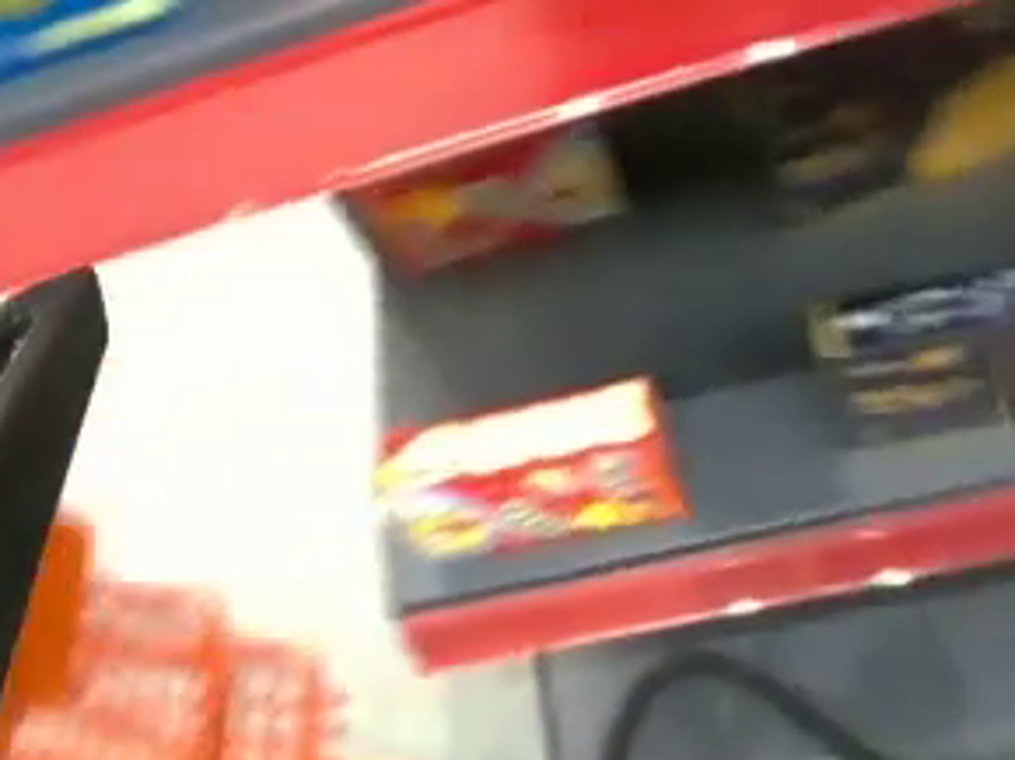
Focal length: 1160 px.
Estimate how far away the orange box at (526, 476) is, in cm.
67.9
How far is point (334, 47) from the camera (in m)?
0.301
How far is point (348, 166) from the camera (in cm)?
31.8
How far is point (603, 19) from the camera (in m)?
0.290
